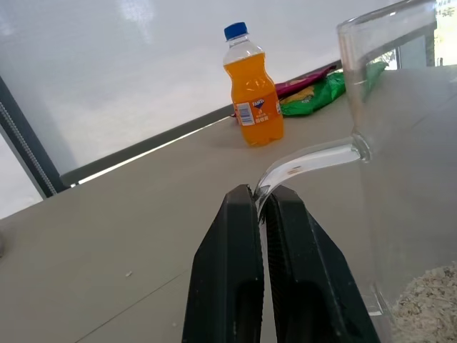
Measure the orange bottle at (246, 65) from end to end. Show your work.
Actual span ~ 16.2 cm
Endpoints: (236, 23), (266, 143)
Span in the image = sqrt((266 - 236)**2 + (143 - 23)**2) = 124 px
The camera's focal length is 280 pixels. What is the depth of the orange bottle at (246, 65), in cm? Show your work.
Distance from the camera = focal length * actual span / span in the image = 280 * 16.2 / 124 = 36.6 cm
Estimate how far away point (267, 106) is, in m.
0.377
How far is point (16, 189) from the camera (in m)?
0.610
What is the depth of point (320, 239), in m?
0.069
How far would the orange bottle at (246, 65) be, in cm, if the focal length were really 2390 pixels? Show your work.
Distance from the camera = focal length * actual span / span in the image = 2390 * 16.2 / 124 = 312.2 cm
